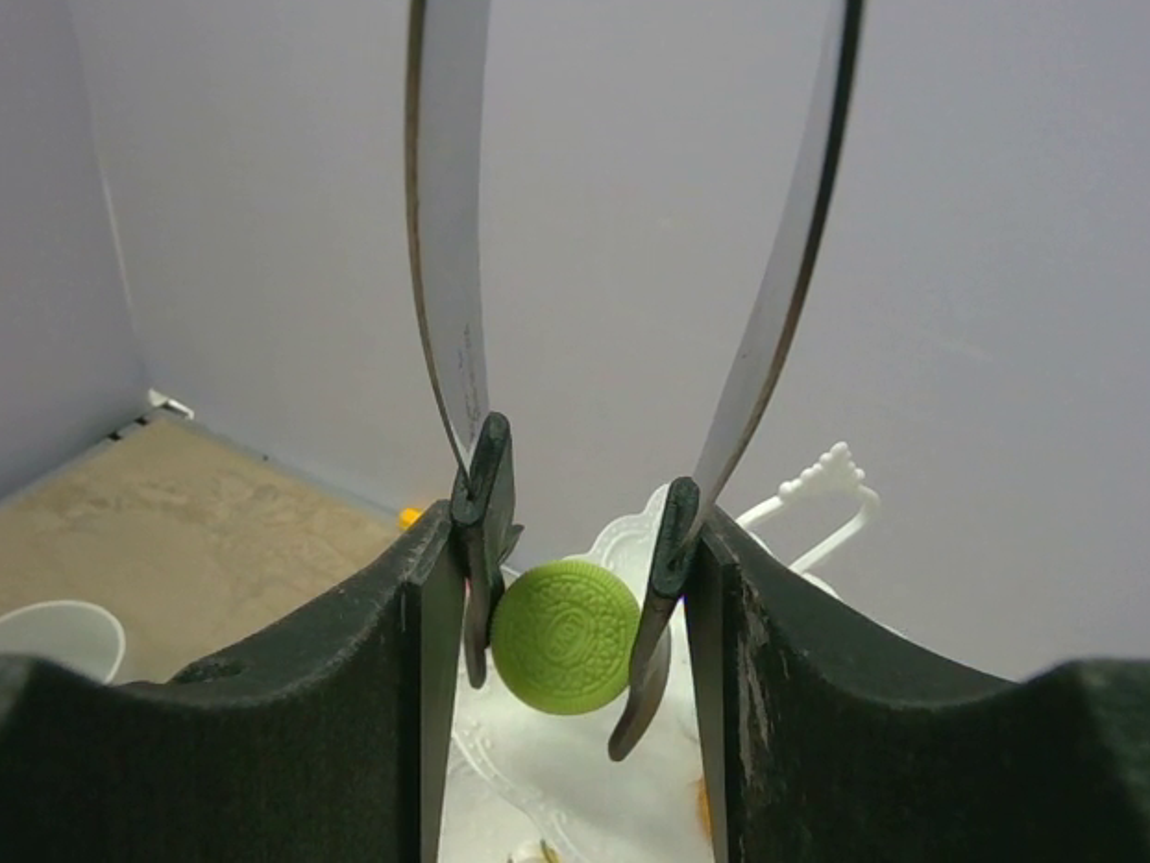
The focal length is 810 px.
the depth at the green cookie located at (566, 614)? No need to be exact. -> 0.13 m
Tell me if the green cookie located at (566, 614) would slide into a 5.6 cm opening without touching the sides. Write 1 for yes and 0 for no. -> 1
